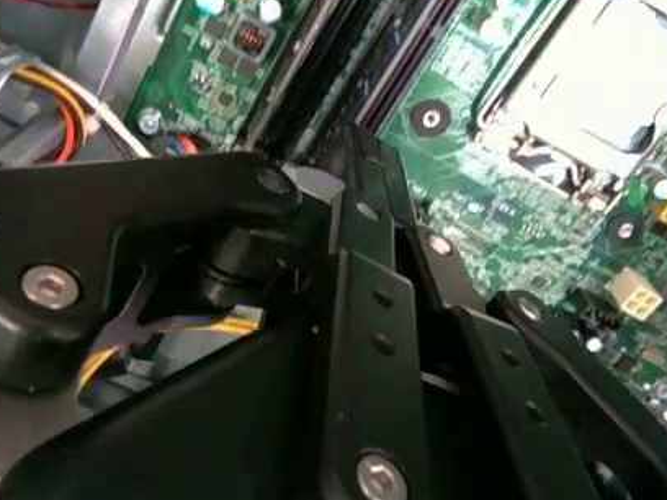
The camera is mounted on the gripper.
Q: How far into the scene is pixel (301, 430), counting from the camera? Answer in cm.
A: 7.7 cm
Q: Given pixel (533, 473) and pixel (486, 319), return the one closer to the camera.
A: pixel (533, 473)
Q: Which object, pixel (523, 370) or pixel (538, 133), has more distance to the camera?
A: pixel (538, 133)
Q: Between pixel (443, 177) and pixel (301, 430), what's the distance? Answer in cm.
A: 14.1 cm
